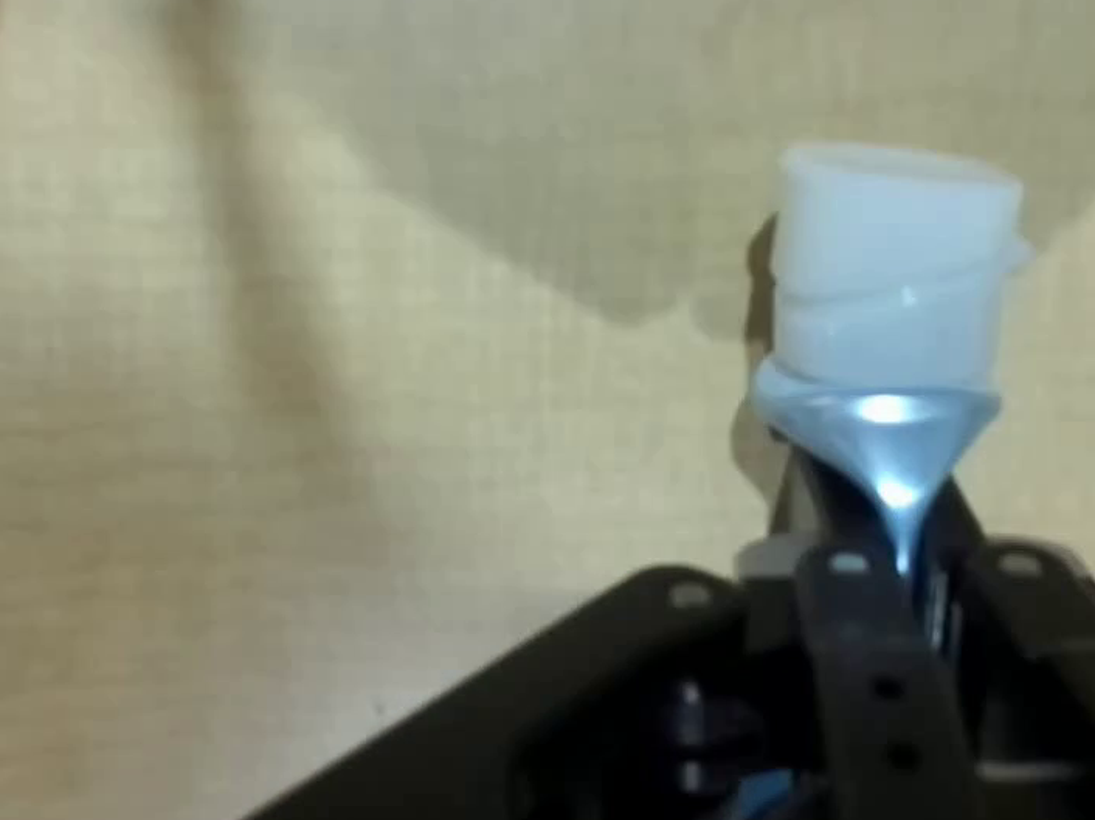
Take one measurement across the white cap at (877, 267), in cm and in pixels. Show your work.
Physical size ≈ 3.0 cm
Opposite edges: (773, 256), (1003, 282)
Size in the image = sqrt((1003 - 773)^2 + (282 - 256)^2) = 231 px
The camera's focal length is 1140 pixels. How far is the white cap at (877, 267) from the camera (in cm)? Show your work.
Distance = focal length * physical size / size in the image = 1140 * 3.0 / 231 = 14.8 cm
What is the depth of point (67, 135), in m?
0.17
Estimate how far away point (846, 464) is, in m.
0.15
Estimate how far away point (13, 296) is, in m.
0.17
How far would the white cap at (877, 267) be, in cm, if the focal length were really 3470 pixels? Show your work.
Distance = focal length * physical size / size in the image = 3470 * 3.0 / 231 = 45.1 cm
